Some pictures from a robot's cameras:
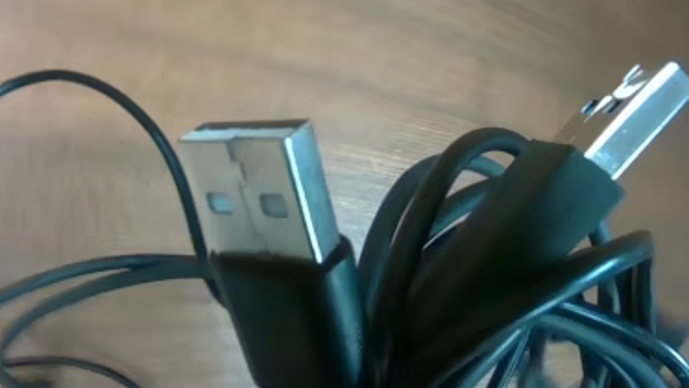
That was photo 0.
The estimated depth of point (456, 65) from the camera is 43.6 cm.
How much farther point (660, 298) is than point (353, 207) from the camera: 23.2 cm.
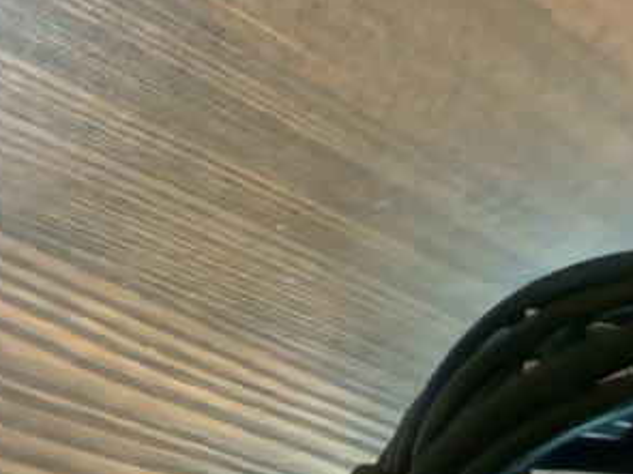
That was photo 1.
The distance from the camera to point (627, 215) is 21.5 cm.
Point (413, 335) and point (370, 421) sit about 3.0 cm from each other.
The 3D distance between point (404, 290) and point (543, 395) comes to 12.5 cm.
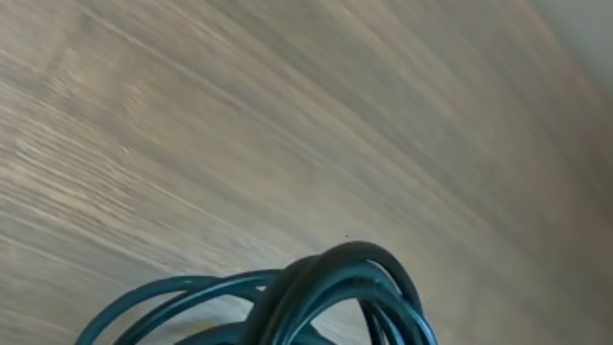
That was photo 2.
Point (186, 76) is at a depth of 30.8 cm.
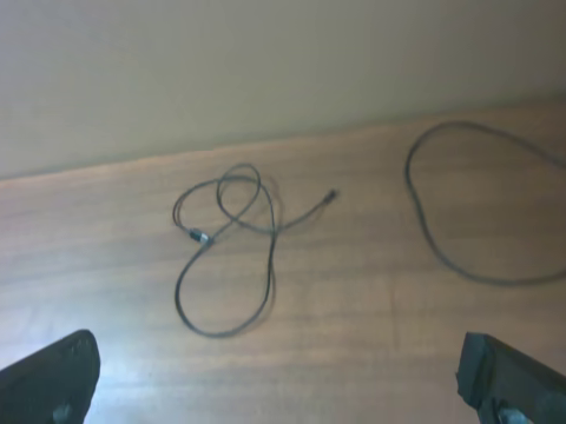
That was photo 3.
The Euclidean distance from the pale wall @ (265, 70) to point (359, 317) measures 38.3 cm.
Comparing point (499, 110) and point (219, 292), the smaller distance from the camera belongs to point (219, 292).
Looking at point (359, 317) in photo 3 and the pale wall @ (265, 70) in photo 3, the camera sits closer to point (359, 317) in photo 3.
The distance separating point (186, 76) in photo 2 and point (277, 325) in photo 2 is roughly 23.9 cm.
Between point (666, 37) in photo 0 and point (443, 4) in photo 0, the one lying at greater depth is point (666, 37) in photo 0.
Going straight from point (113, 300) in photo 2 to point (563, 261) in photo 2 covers 47.7 cm.
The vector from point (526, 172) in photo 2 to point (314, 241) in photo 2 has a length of 27.8 cm.
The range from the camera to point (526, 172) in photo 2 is 54.6 cm.
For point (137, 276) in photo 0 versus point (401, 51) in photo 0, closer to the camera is point (137, 276) in photo 0.
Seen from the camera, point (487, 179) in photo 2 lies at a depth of 50.2 cm.
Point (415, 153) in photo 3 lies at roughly 58.5 cm from the camera.
